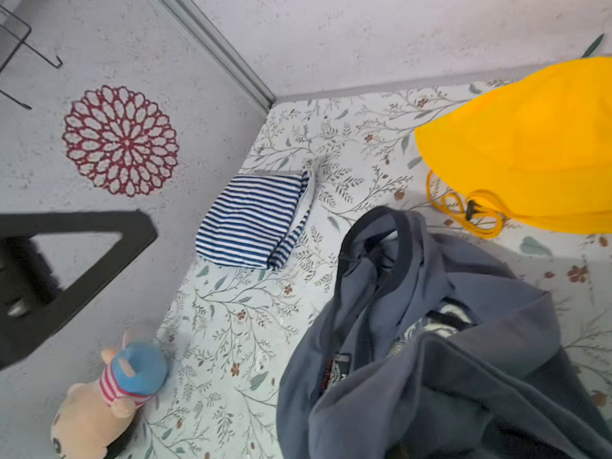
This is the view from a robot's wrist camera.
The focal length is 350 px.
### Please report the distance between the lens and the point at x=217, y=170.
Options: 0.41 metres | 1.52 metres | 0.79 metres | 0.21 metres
0.79 metres

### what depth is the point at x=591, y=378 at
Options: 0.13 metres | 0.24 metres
0.24 metres

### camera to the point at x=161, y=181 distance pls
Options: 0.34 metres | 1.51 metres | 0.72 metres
0.72 metres

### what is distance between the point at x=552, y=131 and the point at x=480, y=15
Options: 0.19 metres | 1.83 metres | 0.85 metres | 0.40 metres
0.19 metres

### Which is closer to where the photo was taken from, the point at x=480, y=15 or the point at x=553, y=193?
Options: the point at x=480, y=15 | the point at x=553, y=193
the point at x=553, y=193

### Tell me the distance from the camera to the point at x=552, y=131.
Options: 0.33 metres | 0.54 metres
0.33 metres

